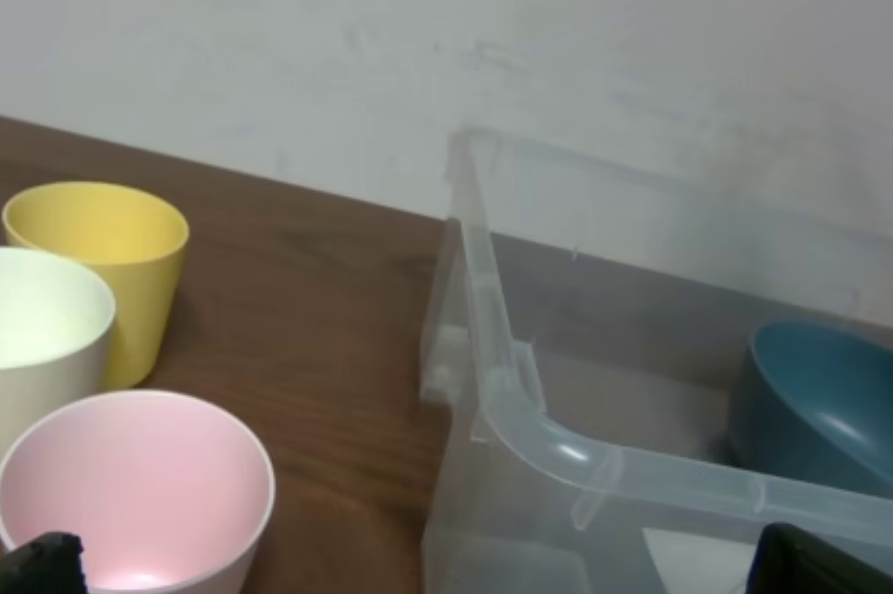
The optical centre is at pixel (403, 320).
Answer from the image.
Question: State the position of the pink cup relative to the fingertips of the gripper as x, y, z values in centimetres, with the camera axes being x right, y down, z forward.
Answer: (-9.1, 1.8, 14.2)

